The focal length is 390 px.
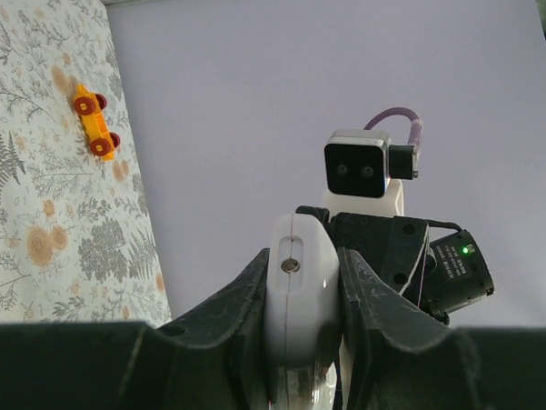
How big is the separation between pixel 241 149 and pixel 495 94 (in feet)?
1.92

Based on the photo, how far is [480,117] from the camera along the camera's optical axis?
2.735 feet

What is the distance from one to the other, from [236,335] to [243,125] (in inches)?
32.16

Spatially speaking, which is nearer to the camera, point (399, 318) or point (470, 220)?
point (399, 318)

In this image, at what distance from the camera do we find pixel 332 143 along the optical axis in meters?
0.26

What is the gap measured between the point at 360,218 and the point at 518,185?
2.522 ft

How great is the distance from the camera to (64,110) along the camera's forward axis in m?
0.60

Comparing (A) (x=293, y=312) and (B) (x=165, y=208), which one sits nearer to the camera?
(A) (x=293, y=312)

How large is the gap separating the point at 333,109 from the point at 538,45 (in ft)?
1.62

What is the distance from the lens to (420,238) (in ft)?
0.74

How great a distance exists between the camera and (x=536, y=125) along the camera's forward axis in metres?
0.82

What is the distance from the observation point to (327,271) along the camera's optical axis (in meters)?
0.11

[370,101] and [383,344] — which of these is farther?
[370,101]

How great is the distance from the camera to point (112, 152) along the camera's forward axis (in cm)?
67.1

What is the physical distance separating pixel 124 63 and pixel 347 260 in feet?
2.90

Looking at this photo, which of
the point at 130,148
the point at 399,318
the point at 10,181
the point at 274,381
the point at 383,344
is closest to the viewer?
the point at 383,344

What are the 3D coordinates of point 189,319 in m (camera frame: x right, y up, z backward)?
(-0.017, -0.024, -0.083)

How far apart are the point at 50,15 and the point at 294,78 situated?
0.45m

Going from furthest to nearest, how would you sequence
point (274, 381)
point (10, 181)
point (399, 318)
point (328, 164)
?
point (10, 181) > point (328, 164) > point (274, 381) > point (399, 318)

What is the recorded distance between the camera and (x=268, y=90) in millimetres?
860

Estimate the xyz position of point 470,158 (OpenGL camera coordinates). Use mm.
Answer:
(445, 105, -836)

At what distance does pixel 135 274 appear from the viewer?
0.72 meters

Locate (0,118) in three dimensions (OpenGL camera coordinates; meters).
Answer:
(-0.294, 0.094, -0.458)
